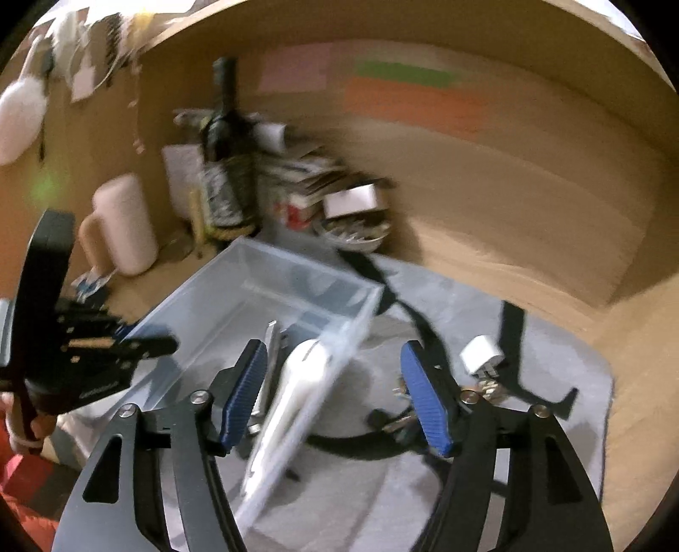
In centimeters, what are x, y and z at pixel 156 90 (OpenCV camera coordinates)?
(-28.9, -31.6, 27.1)

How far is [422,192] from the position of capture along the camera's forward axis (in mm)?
365

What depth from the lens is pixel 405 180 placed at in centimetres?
36.8

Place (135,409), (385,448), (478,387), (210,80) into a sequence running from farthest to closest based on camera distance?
(210,80)
(478,387)
(385,448)
(135,409)

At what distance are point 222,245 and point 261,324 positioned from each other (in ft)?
0.47

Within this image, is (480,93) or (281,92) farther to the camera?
(281,92)

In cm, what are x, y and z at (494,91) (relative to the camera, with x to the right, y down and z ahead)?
(21.1, -24.7, 22.4)

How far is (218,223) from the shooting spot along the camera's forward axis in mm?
326

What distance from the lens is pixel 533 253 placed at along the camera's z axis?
311mm

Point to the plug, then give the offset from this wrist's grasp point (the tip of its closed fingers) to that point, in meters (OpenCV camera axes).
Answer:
(481, 353), offset (0.153, 0.038, 0.104)

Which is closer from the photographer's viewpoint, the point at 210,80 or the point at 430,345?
the point at 430,345

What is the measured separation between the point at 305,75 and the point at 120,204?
1.152 feet

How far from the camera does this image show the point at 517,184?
27.8 cm

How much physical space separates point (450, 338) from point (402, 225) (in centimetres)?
20.5

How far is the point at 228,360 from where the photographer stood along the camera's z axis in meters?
0.25

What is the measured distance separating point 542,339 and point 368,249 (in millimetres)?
288

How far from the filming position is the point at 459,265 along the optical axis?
1.283 feet

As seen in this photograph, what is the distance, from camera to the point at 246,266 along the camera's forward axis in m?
0.29

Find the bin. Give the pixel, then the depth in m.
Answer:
(297,263), 0.252 m
